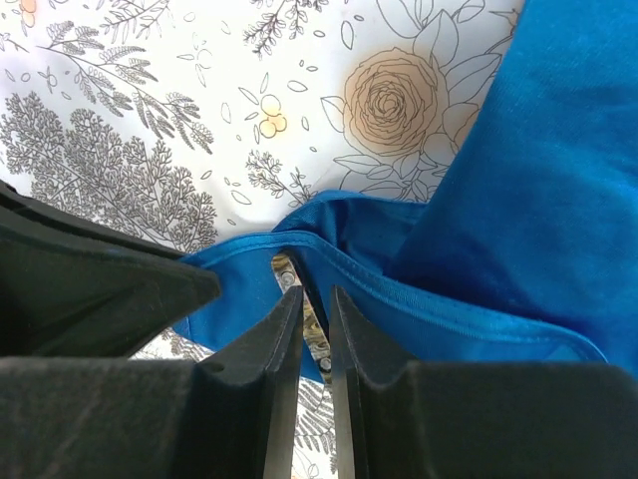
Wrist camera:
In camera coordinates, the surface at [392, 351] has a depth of 3 inches.
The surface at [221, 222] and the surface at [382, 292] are 4 inches apart.
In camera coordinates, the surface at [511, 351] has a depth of 4 inches.
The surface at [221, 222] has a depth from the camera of 8 inches.
